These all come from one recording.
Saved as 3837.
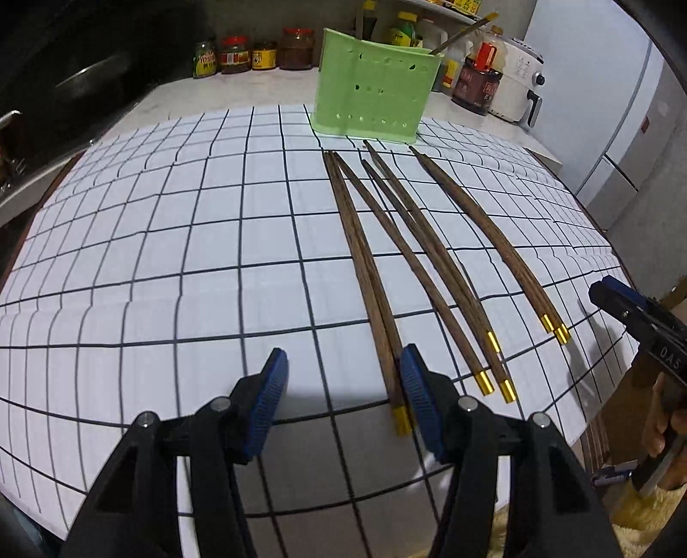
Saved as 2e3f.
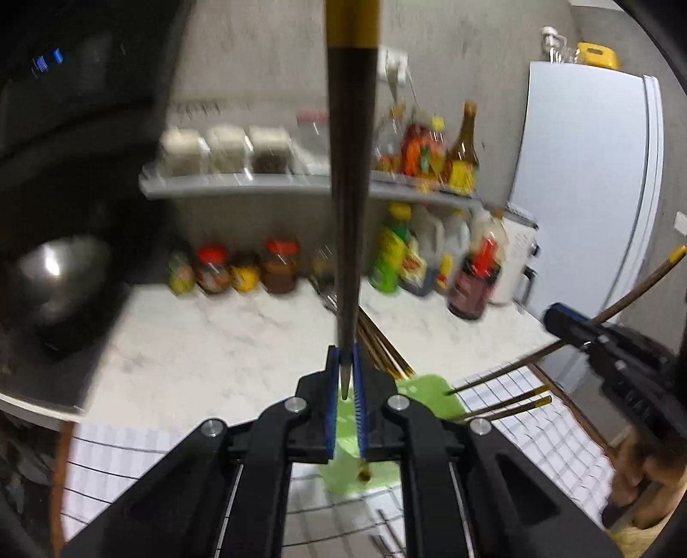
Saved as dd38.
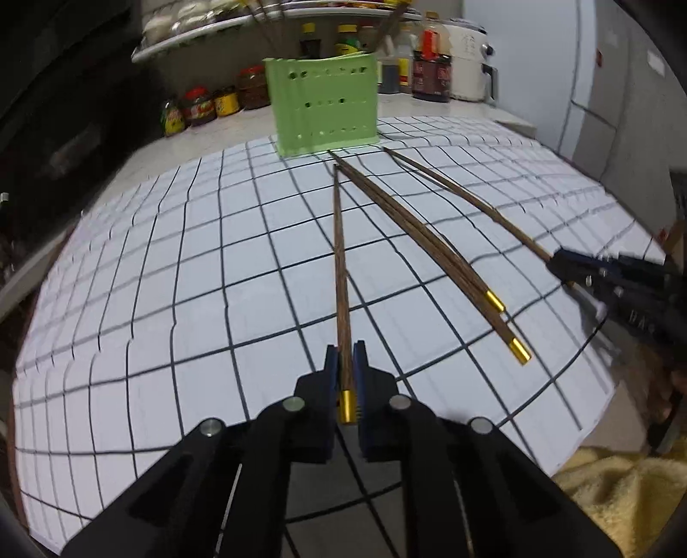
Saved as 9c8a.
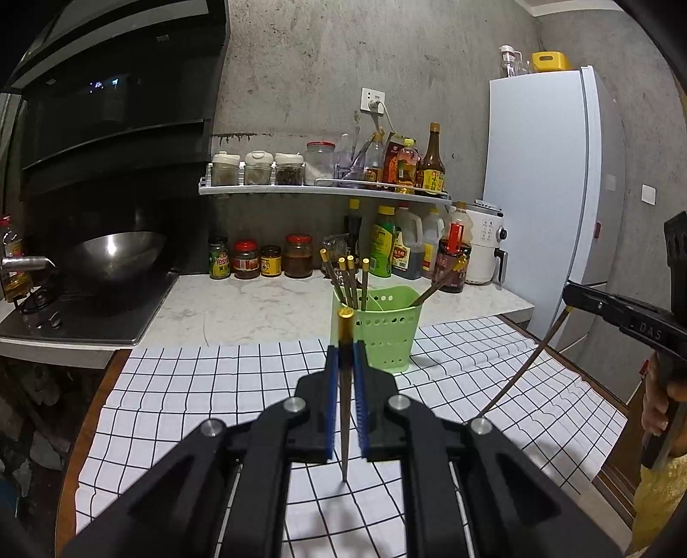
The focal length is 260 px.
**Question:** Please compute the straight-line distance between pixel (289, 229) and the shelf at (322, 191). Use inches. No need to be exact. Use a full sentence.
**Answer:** From pixel (289, 229) to the shelf at (322, 191) it is 8 in.

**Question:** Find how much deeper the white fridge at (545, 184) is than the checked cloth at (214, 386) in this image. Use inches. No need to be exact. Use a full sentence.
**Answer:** Along the optical axis, the white fridge at (545, 184) is offset behind the checked cloth at (214, 386) by 13 in.

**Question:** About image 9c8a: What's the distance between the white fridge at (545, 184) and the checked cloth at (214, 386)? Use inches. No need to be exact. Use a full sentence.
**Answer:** A straight line from the white fridge at (545, 184) to the checked cloth at (214, 386) would be 44 in long.

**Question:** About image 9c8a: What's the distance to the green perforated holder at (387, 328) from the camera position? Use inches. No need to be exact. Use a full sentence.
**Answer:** The distance between the lens and the green perforated holder at (387, 328) is 16 in.

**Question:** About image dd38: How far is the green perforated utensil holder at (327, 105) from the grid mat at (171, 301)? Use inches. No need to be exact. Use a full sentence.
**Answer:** The real-world distance between the green perforated utensil holder at (327, 105) and the grid mat at (171, 301) is approximately 11 in.

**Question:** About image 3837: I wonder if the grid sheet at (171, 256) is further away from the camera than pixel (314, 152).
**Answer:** No

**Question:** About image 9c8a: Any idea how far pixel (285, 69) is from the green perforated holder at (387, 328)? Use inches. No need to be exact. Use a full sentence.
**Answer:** Taking depth into account, pixel (285, 69) and the green perforated holder at (387, 328) are 33 in apart.

